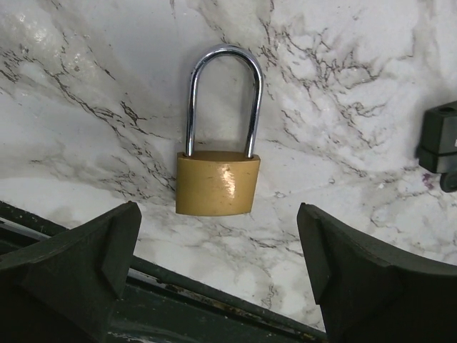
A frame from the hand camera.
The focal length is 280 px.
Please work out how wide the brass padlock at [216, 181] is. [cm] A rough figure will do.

Approx. 4 centimetres.

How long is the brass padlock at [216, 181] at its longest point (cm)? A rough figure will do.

Approx. 11 centimetres.

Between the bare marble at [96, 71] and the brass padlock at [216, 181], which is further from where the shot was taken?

The brass padlock.

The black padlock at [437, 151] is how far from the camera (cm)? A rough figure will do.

Approx. 21 centimetres.

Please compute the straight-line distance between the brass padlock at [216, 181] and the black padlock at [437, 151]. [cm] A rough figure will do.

Approx. 17 centimetres.

